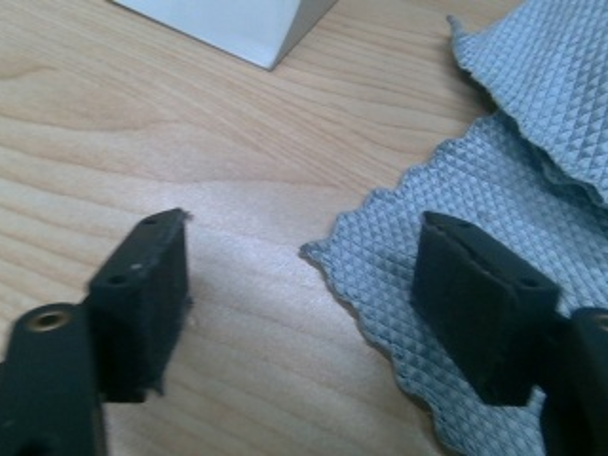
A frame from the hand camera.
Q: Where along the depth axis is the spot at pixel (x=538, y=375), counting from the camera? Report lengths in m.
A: approximately 0.071 metres
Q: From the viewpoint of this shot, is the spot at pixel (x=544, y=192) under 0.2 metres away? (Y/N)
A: Y
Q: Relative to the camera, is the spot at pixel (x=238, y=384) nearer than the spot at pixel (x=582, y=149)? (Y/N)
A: Y
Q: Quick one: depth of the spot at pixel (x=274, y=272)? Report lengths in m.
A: approximately 0.110 metres
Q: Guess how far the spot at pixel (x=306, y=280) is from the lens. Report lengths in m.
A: approximately 0.110 metres
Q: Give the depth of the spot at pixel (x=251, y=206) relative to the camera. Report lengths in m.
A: approximately 0.119 metres
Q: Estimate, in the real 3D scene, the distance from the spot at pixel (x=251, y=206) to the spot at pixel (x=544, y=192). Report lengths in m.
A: approximately 0.085 metres
